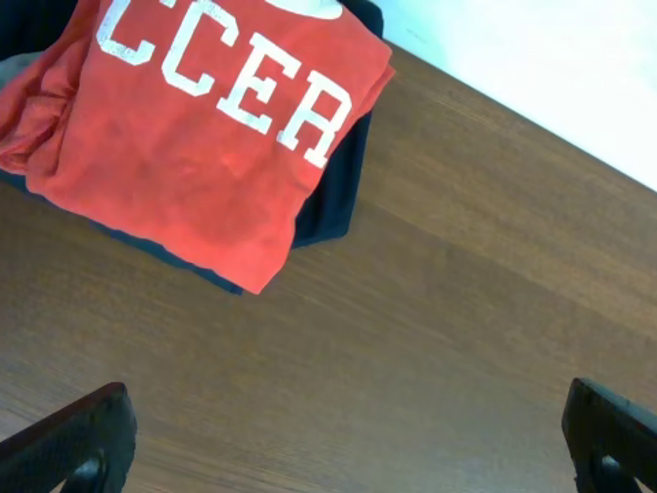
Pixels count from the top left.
Operator: End effector frame, image vertical: up or down toward the red cloth at (127, 148)?
Robot: Up
Operator: up or down, gripper frame, gripper line to the navy garment at (13, 26), how far
Measure in cm. A rough figure will do. Say it as you would aloud.
Robot: Up by eight centimetres
Operator: Does the navy garment at (13, 26) sit on the left-hand side of the gripper in this picture?
Robot: Yep
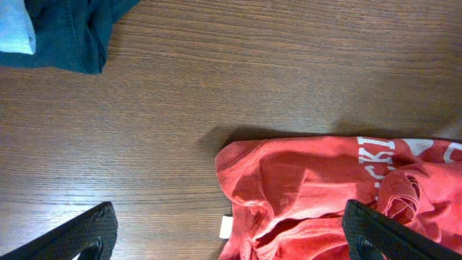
Operator: End effector frame, image vertical: up or down toward the small white tag at (227, 220)?
Robot: Down
Operator: up or down, gripper frame, gripper line to the navy garment at (73, 22), how far
Measure in cm. A rough figure will do. Say it as you would aloud.
Robot: Up by seven centimetres
Operator: Does the navy garment at (73, 22) sit on the left-hand side of the gripper in this picture?
Robot: Yep
